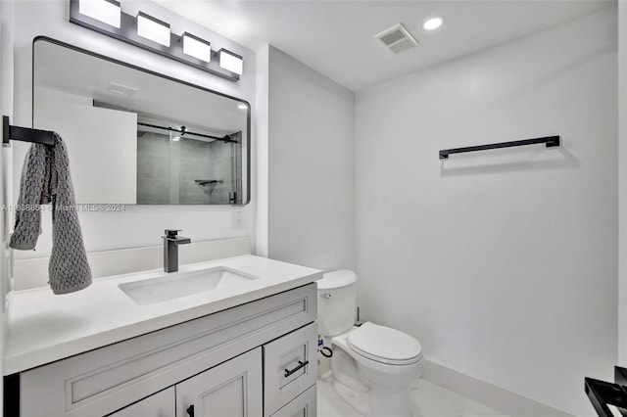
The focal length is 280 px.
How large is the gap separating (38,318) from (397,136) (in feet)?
6.98

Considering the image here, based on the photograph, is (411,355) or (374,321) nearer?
(411,355)

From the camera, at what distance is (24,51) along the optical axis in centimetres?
101

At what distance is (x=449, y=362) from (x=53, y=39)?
2673mm

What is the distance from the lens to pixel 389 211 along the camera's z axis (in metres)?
2.19

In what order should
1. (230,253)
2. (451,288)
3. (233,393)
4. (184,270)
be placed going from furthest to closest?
(451,288), (230,253), (184,270), (233,393)

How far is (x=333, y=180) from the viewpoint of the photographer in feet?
7.13

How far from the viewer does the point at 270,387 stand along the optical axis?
1.04m

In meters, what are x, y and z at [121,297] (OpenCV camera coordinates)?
(-0.63, 0.29, 0.92)

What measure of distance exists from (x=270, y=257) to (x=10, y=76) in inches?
50.1

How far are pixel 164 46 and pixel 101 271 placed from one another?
1.07 metres

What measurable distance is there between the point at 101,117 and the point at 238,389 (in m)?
1.19

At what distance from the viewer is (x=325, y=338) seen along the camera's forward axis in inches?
71.5

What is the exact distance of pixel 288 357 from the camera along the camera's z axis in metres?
1.12

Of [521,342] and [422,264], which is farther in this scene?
[422,264]

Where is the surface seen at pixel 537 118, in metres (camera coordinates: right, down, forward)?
(1.27, -0.51, 1.60)

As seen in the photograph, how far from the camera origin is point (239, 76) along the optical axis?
1670mm

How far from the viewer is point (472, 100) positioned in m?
1.81

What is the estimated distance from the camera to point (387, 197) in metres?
2.20

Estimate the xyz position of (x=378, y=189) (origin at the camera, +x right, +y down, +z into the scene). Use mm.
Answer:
(522, -153, 2248)

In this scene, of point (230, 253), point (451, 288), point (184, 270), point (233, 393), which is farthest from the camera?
point (451, 288)

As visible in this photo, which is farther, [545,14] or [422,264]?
[422,264]

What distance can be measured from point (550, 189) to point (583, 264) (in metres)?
0.42
